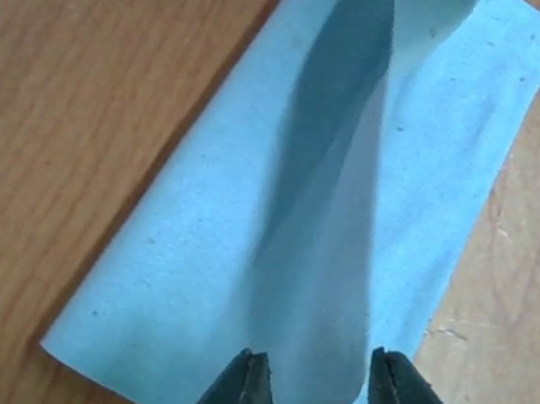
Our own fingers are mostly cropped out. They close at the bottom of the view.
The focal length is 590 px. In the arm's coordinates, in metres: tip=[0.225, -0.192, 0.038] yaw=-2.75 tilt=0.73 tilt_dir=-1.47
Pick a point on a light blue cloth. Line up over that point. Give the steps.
Light blue cloth: at (301, 232)
Going straight down, the gripper lands at: (290, 379)
Offset right in the image ~ 0.004 m
Offset up in the image ~ 0.031 m
Image right, in the arm's axes = (cos(yaw), sin(yaw)) = (cos(-2.75), sin(-2.75)) = (-0.924, -0.382)
Image up, in the arm's axes = (-sin(yaw), cos(yaw)) = (0.382, -0.924)
Move = offset right * image right + offset up * image up = 0.004 * (-0.924, -0.382) + 0.031 * (0.382, -0.924) = (0.008, -0.030) m
Goal = tip + move = (0.225, -0.192) + (0.008, -0.030) = (0.233, -0.222) m
Length of the move = sqrt(0.008**2 + (-0.030)**2) = 0.031 m
Lined up to begin with (within 0.02 m)? 0.031 >= 0.02, so no
